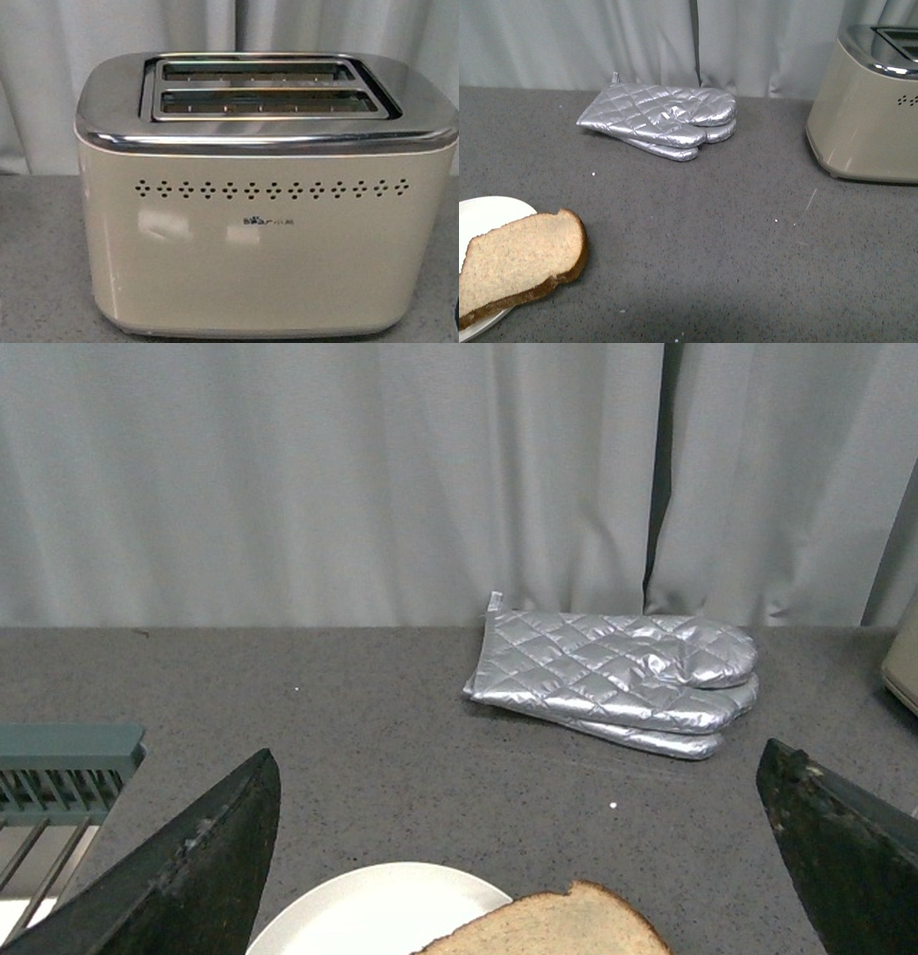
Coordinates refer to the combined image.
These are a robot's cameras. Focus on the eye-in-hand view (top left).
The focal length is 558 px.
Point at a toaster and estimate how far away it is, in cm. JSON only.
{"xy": [265, 195], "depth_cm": 33.7}
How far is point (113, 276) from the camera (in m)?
0.384
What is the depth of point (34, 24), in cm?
56.3
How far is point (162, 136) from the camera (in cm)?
32.1
